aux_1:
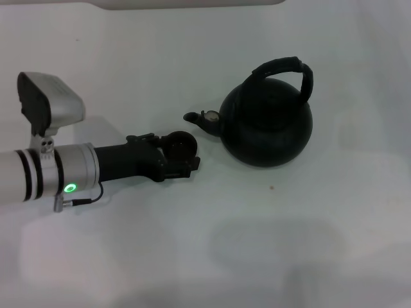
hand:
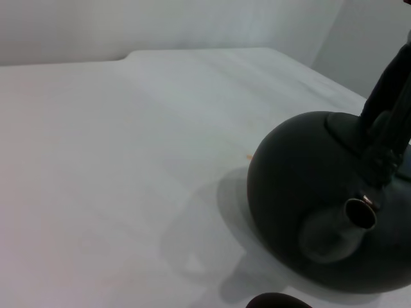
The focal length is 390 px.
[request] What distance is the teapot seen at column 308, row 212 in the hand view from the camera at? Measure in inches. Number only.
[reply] 8.3
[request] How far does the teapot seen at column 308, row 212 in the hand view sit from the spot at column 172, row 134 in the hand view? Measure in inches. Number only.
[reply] 6.6
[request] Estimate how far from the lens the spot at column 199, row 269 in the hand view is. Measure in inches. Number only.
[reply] 9.0
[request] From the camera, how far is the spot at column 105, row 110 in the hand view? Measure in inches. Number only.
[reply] 13.6
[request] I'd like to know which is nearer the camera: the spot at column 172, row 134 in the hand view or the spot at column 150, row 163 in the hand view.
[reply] spot at column 150, row 163 in the hand view
